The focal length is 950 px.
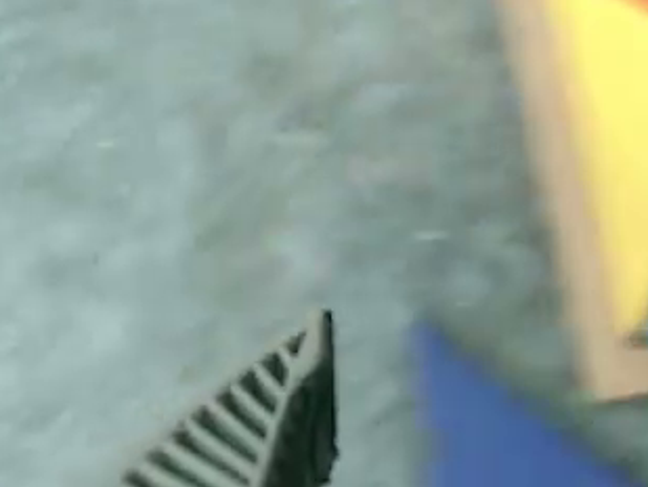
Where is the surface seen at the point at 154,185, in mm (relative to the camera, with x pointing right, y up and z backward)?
(-38, 13, -221)

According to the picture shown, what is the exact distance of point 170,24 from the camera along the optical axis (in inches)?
8.84

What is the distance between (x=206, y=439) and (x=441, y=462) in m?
0.12

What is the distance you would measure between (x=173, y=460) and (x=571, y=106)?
0.463 feet

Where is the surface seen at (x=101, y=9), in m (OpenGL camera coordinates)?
(-0.052, 0.055, -0.228)

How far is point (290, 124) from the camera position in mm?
217

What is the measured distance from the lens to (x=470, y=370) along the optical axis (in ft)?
0.67

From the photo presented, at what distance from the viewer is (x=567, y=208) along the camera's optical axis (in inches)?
8.14

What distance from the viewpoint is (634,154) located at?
0.20 m

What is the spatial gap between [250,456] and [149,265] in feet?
0.41

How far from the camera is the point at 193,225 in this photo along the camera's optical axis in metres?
0.22

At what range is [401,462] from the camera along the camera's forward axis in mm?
206

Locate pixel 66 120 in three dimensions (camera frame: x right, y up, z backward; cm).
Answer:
(-5.9, 2.9, -22.6)

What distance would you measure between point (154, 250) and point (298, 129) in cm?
4.2

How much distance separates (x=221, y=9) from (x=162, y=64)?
0.02 metres

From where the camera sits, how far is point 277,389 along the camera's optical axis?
0.11 m

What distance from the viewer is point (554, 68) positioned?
20.9cm

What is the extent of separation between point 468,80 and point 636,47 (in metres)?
0.04
